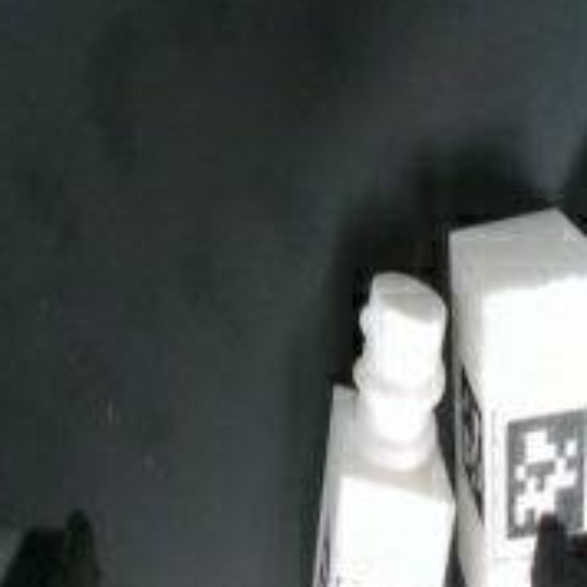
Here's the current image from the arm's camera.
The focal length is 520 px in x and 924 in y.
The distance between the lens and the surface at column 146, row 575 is 7.0 inches.
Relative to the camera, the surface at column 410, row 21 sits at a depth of 5.7 inches.
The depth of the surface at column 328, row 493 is 6.3 inches.
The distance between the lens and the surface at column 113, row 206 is 6.1 inches.
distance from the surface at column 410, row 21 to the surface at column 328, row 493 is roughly 3.2 inches
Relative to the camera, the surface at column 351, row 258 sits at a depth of 6.2 inches.
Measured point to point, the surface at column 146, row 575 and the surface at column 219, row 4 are 4.3 inches apart.
